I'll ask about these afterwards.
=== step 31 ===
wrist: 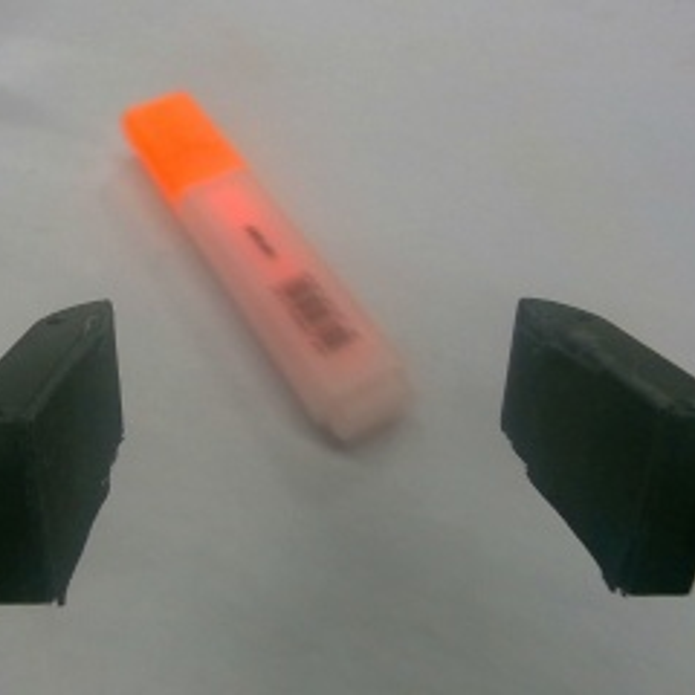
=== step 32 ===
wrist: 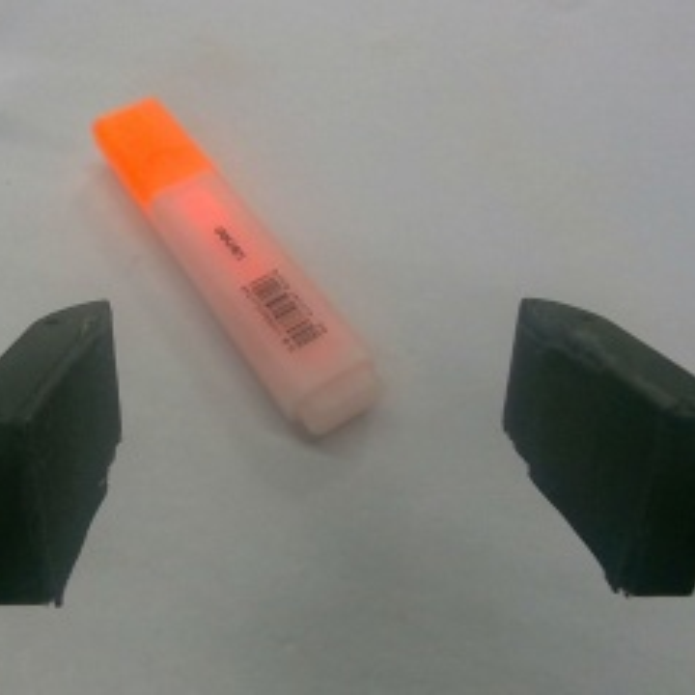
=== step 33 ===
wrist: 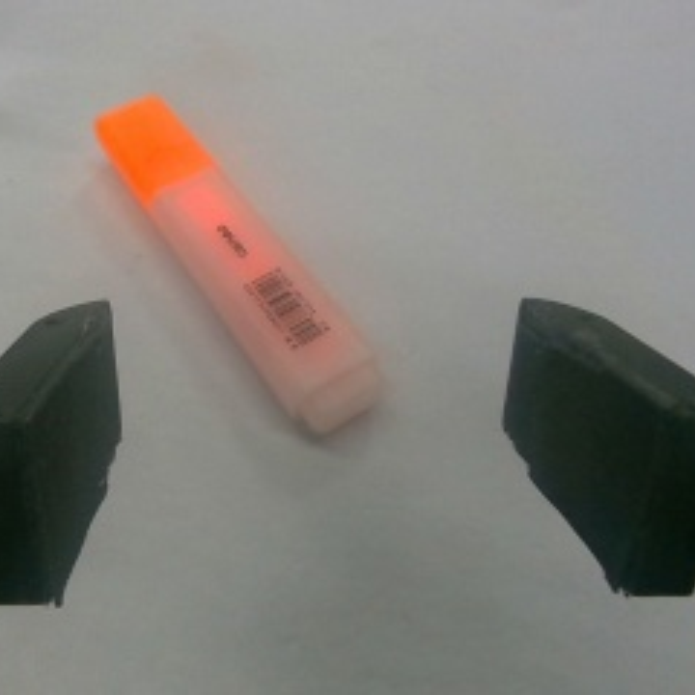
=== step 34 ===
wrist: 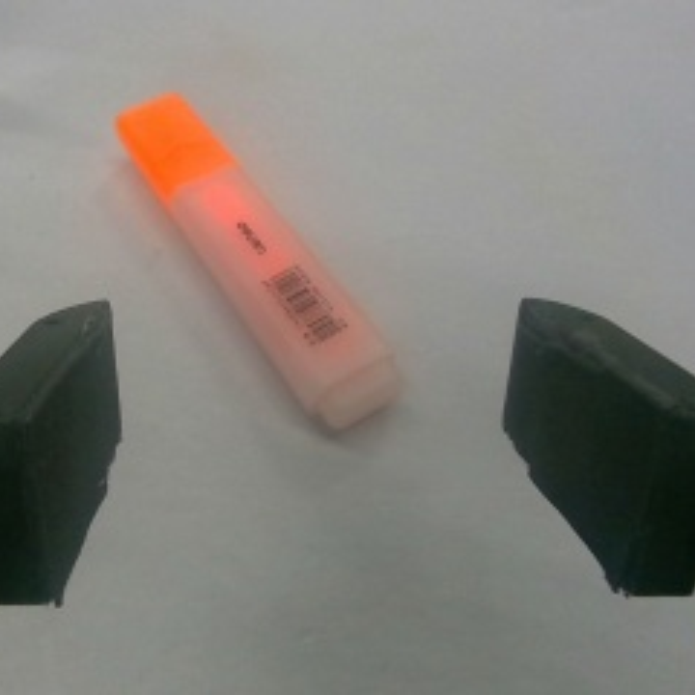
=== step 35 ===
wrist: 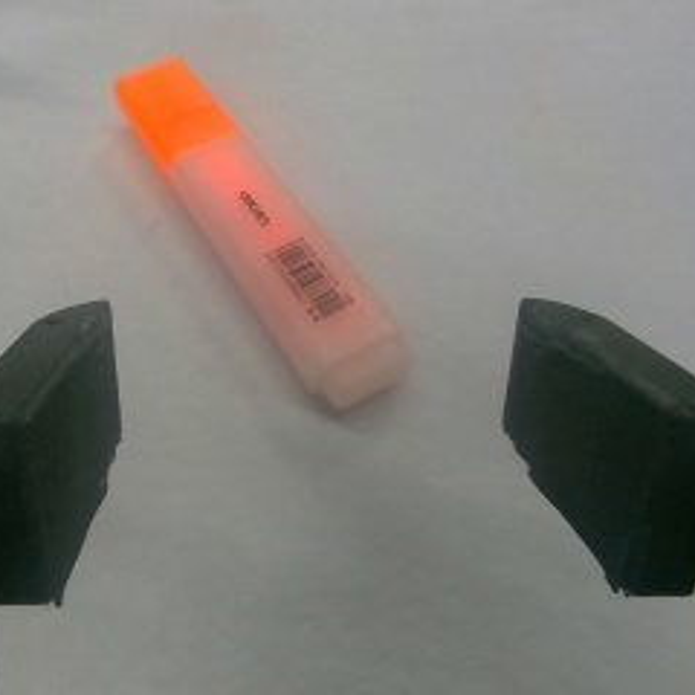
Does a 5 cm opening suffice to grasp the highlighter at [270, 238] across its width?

Yep

